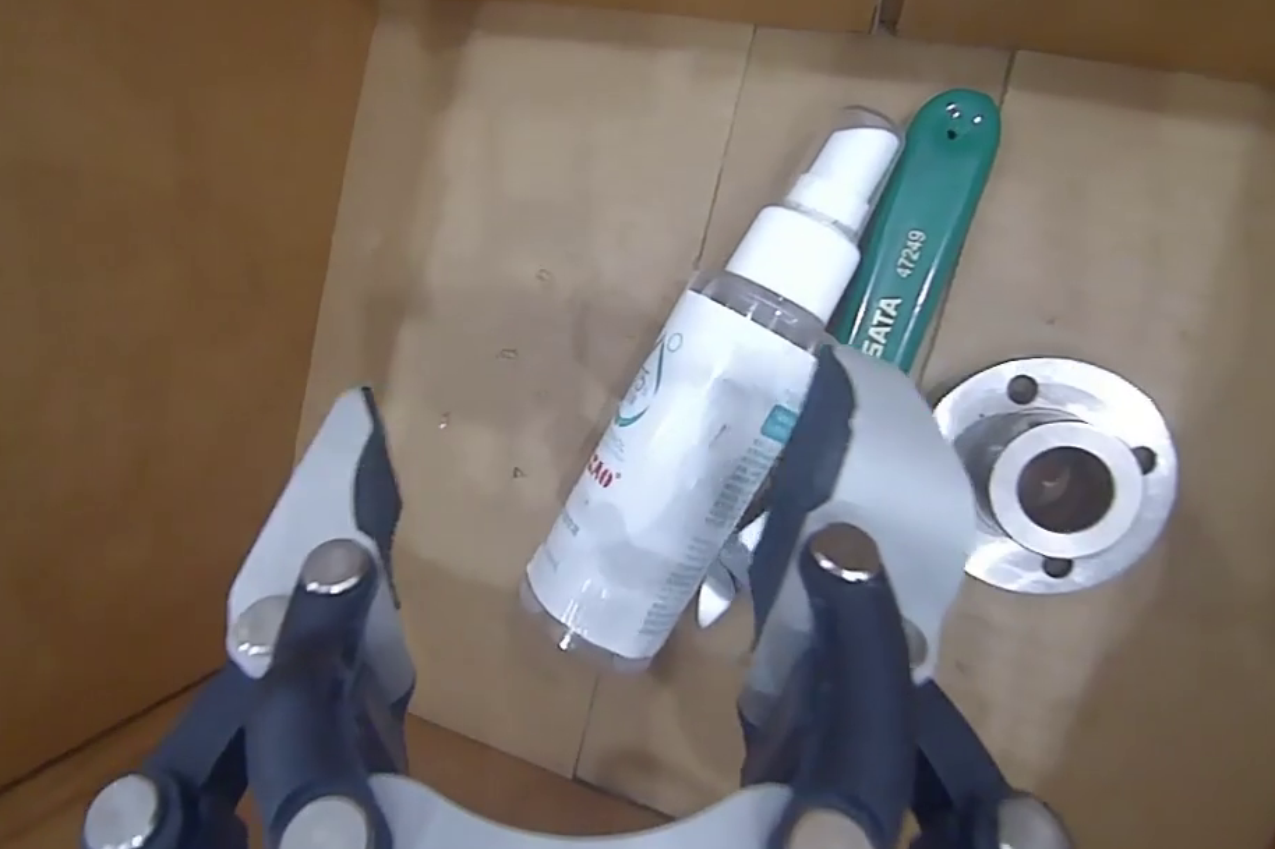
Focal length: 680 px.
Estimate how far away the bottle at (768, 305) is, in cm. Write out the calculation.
True size ~ 14.9 cm
Endpoints: (574, 649), (877, 114)
Size in the image = sqrt((877 - 574)**2 + (649 - 114)**2) = 615 px
Distance from the camera = focal length * true size / size in the image = 680 * 14.9 / 615 = 16.5 cm
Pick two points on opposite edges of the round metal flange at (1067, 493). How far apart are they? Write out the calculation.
True size ~ 5.4 cm
Endpoints: (1039, 357), (1087, 585)
Size in the image = sqrt((1087 - 1039)**2 + (585 - 357)**2) = 233 px
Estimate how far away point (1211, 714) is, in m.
0.149
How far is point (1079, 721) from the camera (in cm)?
15.6
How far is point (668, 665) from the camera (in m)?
0.186
